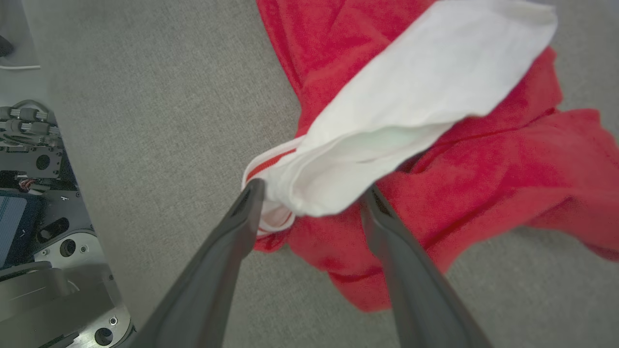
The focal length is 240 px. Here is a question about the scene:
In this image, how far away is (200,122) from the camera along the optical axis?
16.1 cm

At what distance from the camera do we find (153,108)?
6.54 inches

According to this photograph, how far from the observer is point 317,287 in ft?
0.48

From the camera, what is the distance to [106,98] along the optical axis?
17.2 centimetres

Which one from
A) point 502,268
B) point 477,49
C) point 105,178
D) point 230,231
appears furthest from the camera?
point 105,178

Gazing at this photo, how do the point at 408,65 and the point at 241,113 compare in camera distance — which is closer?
the point at 408,65

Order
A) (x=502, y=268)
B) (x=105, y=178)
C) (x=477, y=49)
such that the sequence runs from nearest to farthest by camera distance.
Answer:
(x=477, y=49), (x=502, y=268), (x=105, y=178)

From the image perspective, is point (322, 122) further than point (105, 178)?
No

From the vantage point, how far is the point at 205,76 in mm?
164

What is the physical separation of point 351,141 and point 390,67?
42mm

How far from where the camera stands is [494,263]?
5.57 inches

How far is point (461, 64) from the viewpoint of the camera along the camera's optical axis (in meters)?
0.11

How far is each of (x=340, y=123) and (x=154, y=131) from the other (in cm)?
13.5

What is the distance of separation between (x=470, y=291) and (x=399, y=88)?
5.08 inches

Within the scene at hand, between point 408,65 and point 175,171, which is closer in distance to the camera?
point 408,65

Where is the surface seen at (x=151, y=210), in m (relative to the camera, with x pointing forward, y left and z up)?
(0.160, 0.109, -0.026)

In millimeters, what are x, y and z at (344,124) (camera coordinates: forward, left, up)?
(112, -17, 22)

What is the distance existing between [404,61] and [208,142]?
128mm

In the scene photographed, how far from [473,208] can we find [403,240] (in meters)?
0.06

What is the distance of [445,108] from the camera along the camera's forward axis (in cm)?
10.5

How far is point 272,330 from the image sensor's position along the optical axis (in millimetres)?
145

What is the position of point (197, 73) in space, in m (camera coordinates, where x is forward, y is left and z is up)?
(0.165, 0.079, 0.069)
